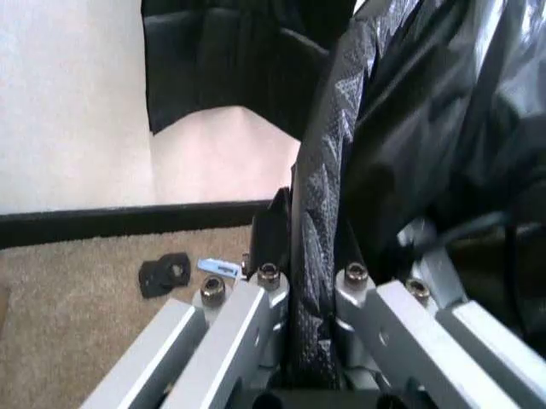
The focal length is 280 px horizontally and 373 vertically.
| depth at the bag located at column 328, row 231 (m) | 0.091 |
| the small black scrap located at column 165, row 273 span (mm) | 91 |
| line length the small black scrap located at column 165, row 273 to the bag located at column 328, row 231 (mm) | 474 |
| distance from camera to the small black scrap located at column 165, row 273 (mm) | 506 |
